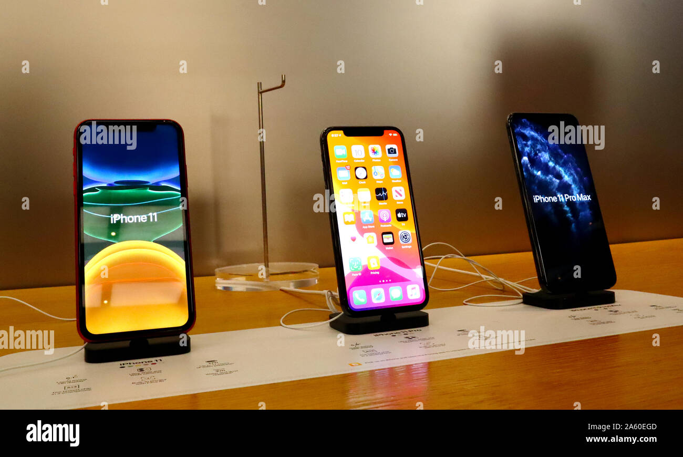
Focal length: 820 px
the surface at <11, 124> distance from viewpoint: 74.9 centimeters
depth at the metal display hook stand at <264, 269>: 76.8 centimeters
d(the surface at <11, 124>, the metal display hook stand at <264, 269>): 26.5 centimeters
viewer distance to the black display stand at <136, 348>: 50.4 centimeters
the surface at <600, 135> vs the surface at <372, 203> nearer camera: the surface at <372, 203>
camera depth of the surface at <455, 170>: 91.3 centimeters
